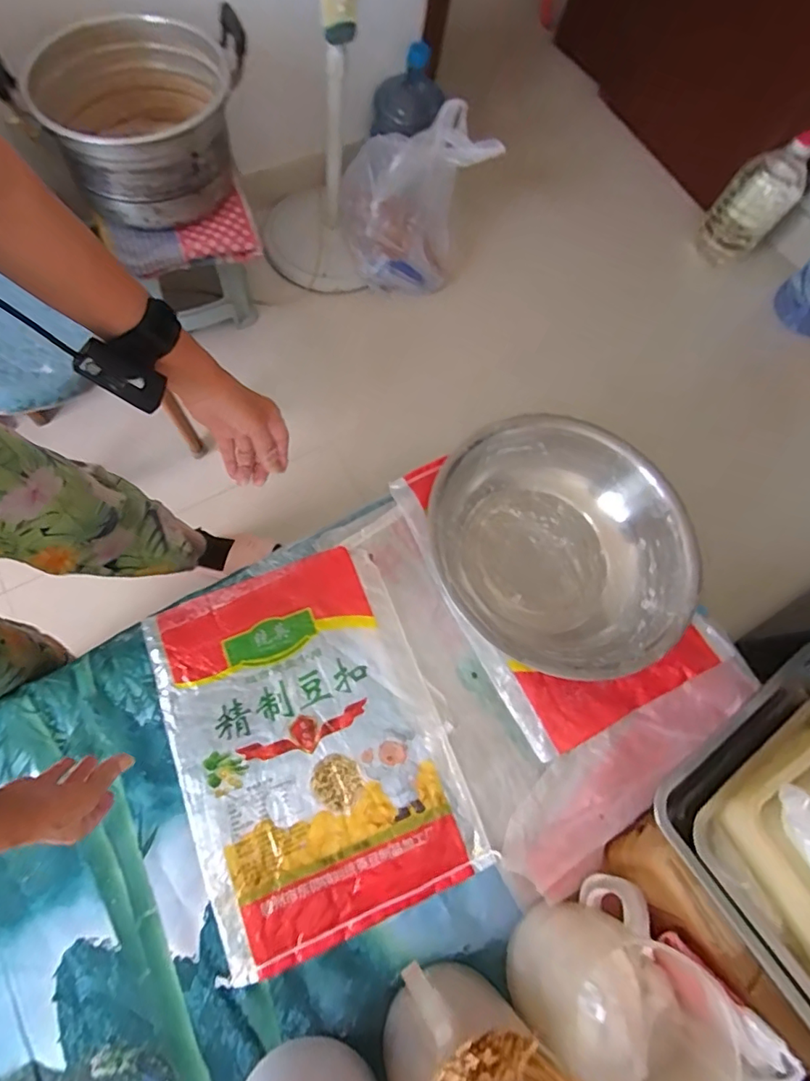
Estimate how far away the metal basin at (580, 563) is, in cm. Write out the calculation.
Endpoints: (431, 547), (698, 548)
Actual size ≈ 40.1 cm
Size in the image = √((698 − 431)² + (548 − 547)²) = 267 px
Focal length ≈ 520 px
Distance from the camera = focal length × actual size ÷ size in the image = 520 × 40.1 ÷ 267 = 78.1 cm
